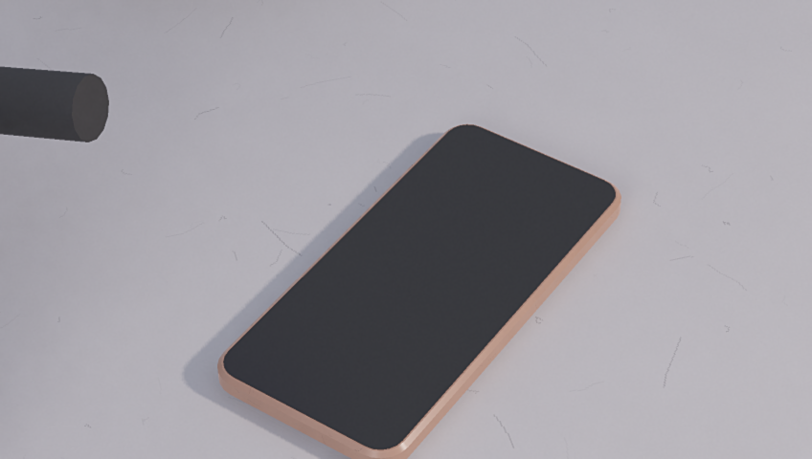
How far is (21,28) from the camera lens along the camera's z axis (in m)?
0.77

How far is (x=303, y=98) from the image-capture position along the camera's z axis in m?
0.73

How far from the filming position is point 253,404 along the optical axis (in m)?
0.62

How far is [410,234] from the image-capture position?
0.67m

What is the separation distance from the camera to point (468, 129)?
0.71 metres

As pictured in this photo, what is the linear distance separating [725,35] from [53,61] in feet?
0.84

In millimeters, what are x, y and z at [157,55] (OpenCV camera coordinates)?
(-94, -66, 753)

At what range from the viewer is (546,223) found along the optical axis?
672 millimetres

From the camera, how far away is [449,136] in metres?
0.70

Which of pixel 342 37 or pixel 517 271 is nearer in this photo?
pixel 517 271

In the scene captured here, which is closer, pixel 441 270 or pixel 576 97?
pixel 441 270

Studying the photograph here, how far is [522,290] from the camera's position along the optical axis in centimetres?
64.9

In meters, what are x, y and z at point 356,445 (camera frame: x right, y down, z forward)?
(-0.015, 0.066, 0.604)

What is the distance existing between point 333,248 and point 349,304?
0.089 ft

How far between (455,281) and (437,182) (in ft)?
0.16

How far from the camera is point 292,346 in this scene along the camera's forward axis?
63.3cm

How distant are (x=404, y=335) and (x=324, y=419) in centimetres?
4.3

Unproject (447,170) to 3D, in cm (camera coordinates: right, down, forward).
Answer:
(1.5, -2.1, 69.2)

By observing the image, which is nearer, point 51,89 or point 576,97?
point 51,89

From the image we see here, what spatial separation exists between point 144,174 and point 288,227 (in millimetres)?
59

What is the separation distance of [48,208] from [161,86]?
7.4 cm
